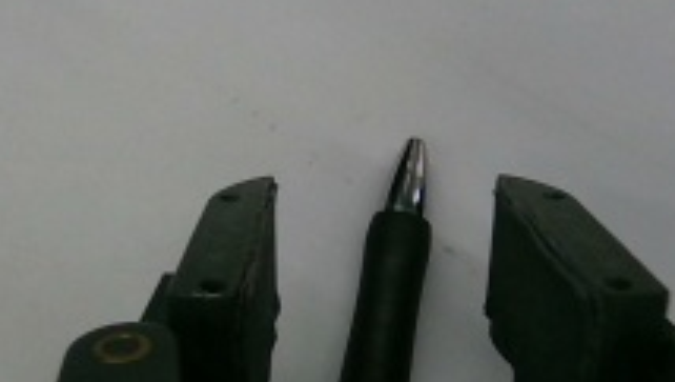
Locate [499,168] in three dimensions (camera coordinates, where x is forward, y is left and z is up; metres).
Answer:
(0.133, -0.031, 0.004)

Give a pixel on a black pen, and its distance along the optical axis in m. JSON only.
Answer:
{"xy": [380, 333], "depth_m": 0.117}

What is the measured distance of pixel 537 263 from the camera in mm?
82

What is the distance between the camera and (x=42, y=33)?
146 millimetres

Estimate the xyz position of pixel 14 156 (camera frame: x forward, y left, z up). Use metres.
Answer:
(0.136, 0.065, 0.007)

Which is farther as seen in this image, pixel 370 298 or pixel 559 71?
pixel 559 71

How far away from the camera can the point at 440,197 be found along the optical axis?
0.13 metres

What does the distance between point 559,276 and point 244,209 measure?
1.58 inches

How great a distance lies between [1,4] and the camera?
0.15 m

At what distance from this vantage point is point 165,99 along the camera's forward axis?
0.459 ft

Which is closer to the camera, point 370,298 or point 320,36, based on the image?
point 370,298

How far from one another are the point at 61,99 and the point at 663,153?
12.1 centimetres

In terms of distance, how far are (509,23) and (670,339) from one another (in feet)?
0.30

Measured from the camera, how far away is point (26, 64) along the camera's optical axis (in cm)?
14.3

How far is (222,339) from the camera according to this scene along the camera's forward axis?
71mm

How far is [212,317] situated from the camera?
0.07m

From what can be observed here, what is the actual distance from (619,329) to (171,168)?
0.298 ft
